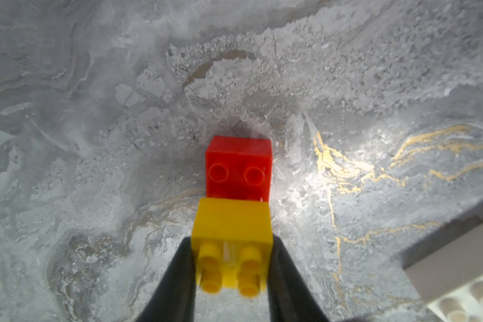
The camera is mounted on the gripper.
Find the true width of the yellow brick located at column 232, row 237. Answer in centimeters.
Approximately 3.2 centimeters.

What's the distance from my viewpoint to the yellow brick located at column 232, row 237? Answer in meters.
0.085 meters or so.

